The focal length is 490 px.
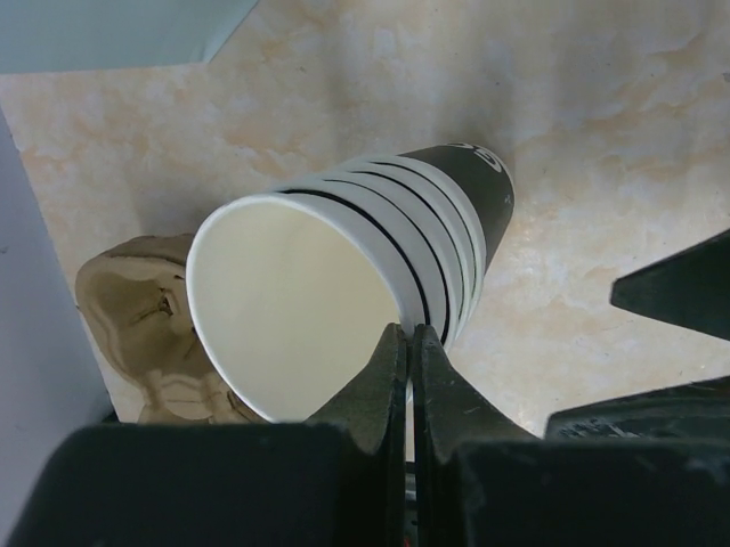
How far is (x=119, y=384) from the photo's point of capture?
0.489m

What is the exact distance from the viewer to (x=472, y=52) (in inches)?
10.74

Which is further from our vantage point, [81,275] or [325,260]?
[81,275]

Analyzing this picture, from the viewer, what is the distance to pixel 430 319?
15.2 centimetres

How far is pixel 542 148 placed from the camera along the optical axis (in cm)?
28.1

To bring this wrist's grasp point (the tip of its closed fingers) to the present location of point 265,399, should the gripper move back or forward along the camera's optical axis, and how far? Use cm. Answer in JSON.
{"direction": "forward", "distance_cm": 3.7}

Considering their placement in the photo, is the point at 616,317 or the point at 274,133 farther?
the point at 274,133

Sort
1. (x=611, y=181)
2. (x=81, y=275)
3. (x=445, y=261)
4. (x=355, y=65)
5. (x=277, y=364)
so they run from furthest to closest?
(x=81, y=275) → (x=355, y=65) → (x=611, y=181) → (x=277, y=364) → (x=445, y=261)

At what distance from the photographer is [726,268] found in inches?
6.84

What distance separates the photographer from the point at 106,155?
381 mm

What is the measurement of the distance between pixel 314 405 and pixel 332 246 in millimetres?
63

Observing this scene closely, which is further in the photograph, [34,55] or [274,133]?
[274,133]

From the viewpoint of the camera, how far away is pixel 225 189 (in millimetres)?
361

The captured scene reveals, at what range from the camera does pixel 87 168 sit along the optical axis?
0.392m

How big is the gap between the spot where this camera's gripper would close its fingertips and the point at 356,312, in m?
0.059

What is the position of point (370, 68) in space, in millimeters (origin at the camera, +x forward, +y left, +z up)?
(295, -4, 122)

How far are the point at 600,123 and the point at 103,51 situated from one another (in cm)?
25.6

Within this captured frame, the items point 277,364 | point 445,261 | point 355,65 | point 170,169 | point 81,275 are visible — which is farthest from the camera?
point 170,169

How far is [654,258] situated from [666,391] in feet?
0.645

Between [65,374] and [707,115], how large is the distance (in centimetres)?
58.8

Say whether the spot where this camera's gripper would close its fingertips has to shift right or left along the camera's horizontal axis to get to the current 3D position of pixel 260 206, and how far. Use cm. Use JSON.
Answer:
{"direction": "left", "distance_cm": 4.8}

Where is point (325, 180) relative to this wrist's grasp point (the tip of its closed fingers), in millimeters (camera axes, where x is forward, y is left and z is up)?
(17, 27, 50)

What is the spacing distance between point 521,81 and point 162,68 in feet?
0.767

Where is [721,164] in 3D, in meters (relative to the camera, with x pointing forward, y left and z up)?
(0.252, -0.196, 0.060)

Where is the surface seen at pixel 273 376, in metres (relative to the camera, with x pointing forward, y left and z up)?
(0.190, 0.034, -0.039)

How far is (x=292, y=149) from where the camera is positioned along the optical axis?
0.332 metres

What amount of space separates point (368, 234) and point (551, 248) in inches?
7.86
